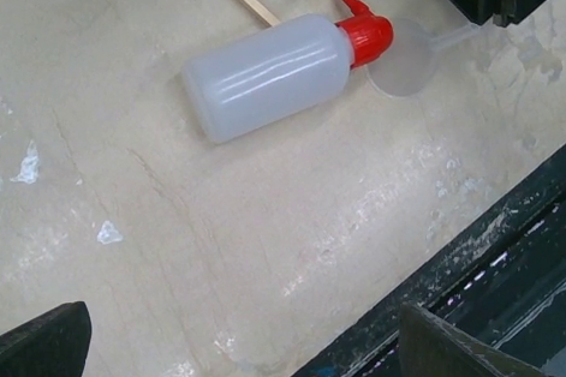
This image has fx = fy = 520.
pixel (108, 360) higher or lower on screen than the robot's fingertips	lower
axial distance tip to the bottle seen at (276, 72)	21.9 cm
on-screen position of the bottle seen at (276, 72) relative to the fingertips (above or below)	above
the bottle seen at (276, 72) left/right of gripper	right
